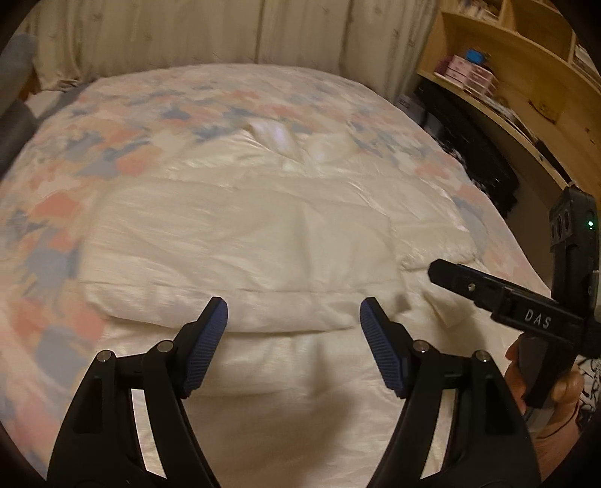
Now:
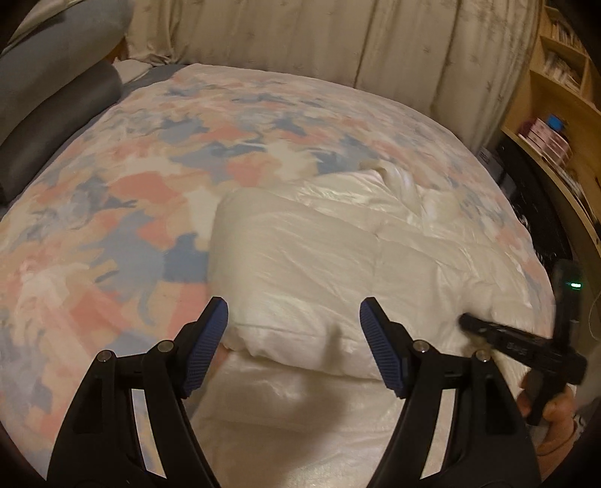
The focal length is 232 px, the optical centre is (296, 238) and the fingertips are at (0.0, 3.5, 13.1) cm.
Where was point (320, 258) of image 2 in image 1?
[154, 220]
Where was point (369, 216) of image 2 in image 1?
[233, 172]
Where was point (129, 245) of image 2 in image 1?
[44, 257]
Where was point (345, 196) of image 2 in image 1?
[209, 161]
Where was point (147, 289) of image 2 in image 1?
[58, 289]
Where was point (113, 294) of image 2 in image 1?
[36, 301]
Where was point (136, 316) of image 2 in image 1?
[51, 313]
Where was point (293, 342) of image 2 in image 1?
[113, 293]
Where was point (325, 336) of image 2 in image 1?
[146, 285]
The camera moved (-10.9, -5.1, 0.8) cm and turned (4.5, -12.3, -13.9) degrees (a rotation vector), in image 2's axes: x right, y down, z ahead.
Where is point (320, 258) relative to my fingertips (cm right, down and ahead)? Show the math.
Match in image 1: (154, 220)
Lens distortion: too large to triangulate
Depth by eye ~ 22.7 cm
Right of the camera = (x - centre x) * depth / focal length = (320 - 296) * 22.7 / 232 = 2.3 cm
Down from the camera = (y - centre y) * depth / focal length = (258 - 238) * 22.7 / 232 = 2.0 cm
Offset = (right, down, depth) - fingertips = (2.3, 2.0, 22.7) - (0.0, 3.5, 13.1) = (2.3, -1.5, 9.6) cm
Between the fingers? no
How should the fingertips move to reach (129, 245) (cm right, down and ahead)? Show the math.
Match in image 1: (44, 257)
Lens distortion: too large to triangulate
Depth by eye ~ 26.2 cm
Right of the camera ~ -23.4 cm
Down from the camera ~ 0.9 cm
Offset = (right, down, depth) - fingertips = (-23.4, 0.9, 26.2) - (0.0, 3.5, 13.1) = (-23.4, -2.6, 13.1) cm
Between the fingers? no
